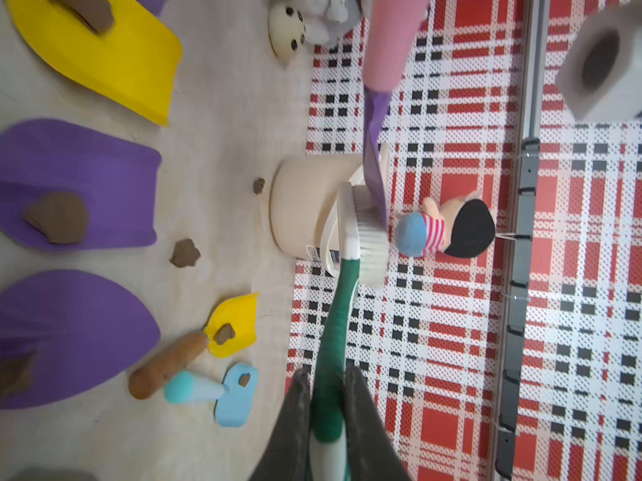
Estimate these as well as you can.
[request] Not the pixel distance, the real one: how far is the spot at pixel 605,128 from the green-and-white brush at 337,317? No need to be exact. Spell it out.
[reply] sixty-nine centimetres
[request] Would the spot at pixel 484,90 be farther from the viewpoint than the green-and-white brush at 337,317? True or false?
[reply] true
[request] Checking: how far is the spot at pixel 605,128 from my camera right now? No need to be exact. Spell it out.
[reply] forty-nine centimetres
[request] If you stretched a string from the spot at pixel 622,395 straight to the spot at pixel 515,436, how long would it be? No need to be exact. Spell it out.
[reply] twenty centimetres
